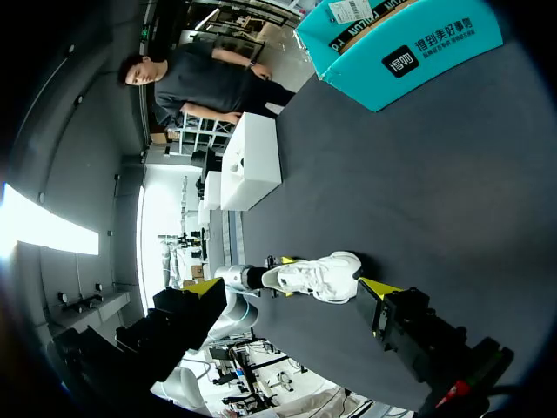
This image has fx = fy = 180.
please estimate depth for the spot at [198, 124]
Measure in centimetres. In camera coordinates, the spot at [198, 124] has a depth of 326 cm.
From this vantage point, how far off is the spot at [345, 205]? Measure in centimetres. The depth of the spot at [345, 205] is 40 cm.
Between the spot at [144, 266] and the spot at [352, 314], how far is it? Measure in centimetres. The distance from the spot at [352, 314] to the spot at [144, 266] is 508 cm.
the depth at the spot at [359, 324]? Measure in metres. From where the picture was taken, the spot at [359, 324] is about 0.33 m away.
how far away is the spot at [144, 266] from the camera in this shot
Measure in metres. The spot at [144, 266] is at a depth of 3.40 m.
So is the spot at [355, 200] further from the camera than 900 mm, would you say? no
